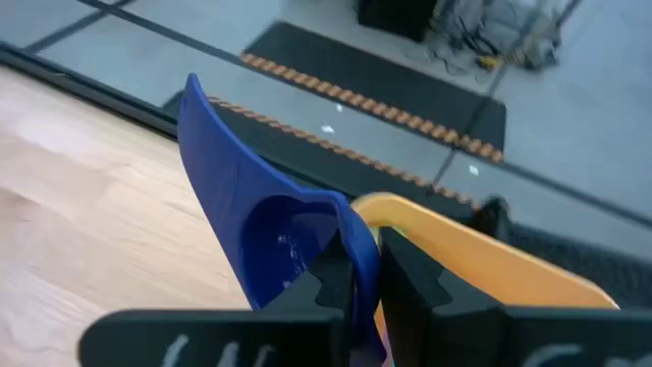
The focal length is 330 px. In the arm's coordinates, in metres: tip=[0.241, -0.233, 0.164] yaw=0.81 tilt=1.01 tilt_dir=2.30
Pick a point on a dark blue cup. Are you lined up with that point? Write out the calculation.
Dark blue cup: pixel (271, 245)
Spot straight below the gripper: (310, 348)
Error right in the image ≈ -0.029 m
Error up in the image ≈ 0.000 m
Image right, in the arm's axes = (cos(yaw), sin(yaw)) = (cos(0.81), sin(0.81)) = (0.689, 0.724)
Image up, in the arm's axes = (-sin(yaw), cos(yaw)) = (-0.724, 0.689)
Move = error right × image right + error up × image up = -0.029 × (0.689, 0.724) + 0.000 × (-0.724, 0.689) = (-0.020, -0.021) m
Target = tip + move = (0.241, -0.233) + (-0.020, -0.021) = (0.221, -0.254) m
Length of the move = √((-0.020)² + (-0.021)²) = 0.029 m
Lined up (within 0.02 m)? 0.029 ≥ 0.02, so no
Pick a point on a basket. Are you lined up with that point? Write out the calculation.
Basket: pixel (489, 259)
Spot straight below the gripper: (310, 348)
Error right in the image ≈ 0.123 m
Error up in the image ≈ 0.051 m
Image right, in the arm's axes = (cos(yaw), sin(yaw)) = (cos(0.81), sin(0.81)) = (0.689, 0.724)
Image up, in the arm's axes = (-sin(yaw), cos(yaw)) = (-0.724, 0.689)
Move = error right × image right + error up × image up = 0.123 × (0.689, 0.724) + 0.051 × (-0.724, 0.689) = (0.048, 0.124) m
Target = tip + move = (0.241, -0.233) + (0.048, 0.124) = (0.289, -0.109) m
Length of the move = √(0.048² + 0.124²) = 0.133 m
Lined up (within 0.02 m)? 0.133 ≥ 0.02, so no
